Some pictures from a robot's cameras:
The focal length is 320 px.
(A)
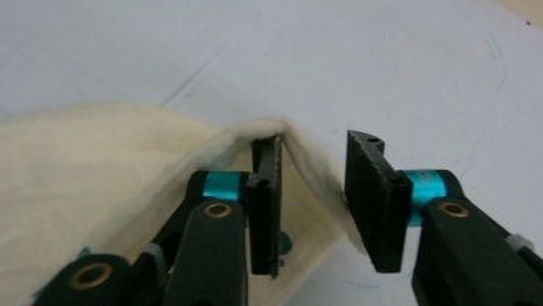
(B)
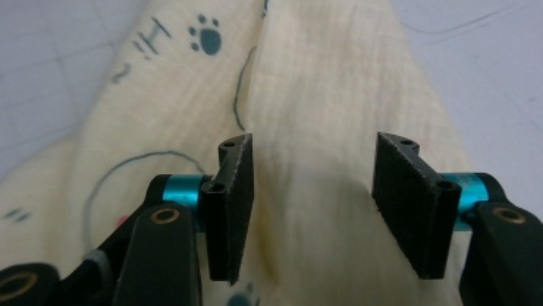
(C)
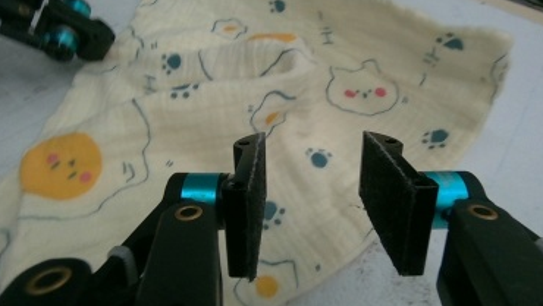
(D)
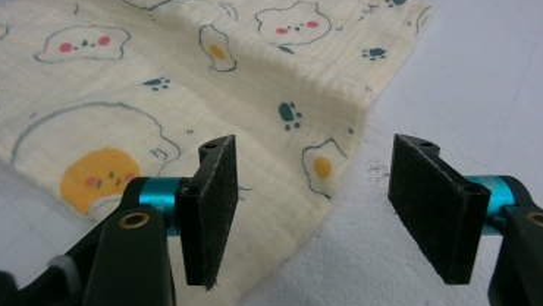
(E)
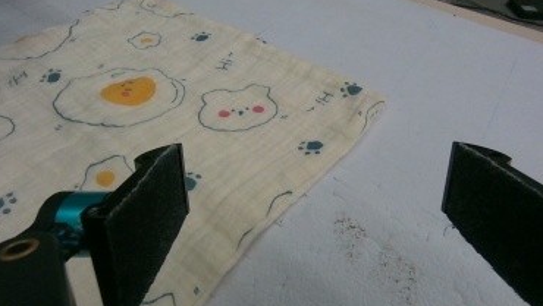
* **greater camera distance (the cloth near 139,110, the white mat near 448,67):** the white mat
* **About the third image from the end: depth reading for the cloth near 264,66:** 20.6 centimetres
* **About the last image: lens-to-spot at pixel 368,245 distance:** 16.4 centimetres
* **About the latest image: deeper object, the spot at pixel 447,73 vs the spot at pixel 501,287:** the spot at pixel 447,73
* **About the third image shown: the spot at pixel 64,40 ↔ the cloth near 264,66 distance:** 12.4 centimetres
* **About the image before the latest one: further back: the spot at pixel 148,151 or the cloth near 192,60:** the cloth near 192,60
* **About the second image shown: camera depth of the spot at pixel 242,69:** 16.2 centimetres
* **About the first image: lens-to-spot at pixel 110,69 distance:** 15.0 centimetres
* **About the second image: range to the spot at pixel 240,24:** 17.3 centimetres
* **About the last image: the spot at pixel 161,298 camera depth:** 14.8 centimetres
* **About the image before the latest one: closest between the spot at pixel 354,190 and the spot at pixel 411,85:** the spot at pixel 354,190
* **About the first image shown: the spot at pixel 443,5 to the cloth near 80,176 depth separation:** 8.0 centimetres
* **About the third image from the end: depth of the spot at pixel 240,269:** 7.3 centimetres
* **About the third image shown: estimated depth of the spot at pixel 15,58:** 23.4 centimetres
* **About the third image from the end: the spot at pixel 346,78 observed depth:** 22.4 centimetres
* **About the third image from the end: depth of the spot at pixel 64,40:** 19.6 centimetres
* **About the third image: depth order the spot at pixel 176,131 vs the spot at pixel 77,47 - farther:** the spot at pixel 77,47
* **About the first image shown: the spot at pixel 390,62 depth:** 16.8 centimetres
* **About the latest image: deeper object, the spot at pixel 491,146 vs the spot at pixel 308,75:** the spot at pixel 308,75
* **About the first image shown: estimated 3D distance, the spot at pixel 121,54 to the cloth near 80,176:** 7.0 centimetres
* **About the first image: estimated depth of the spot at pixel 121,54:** 15.3 centimetres
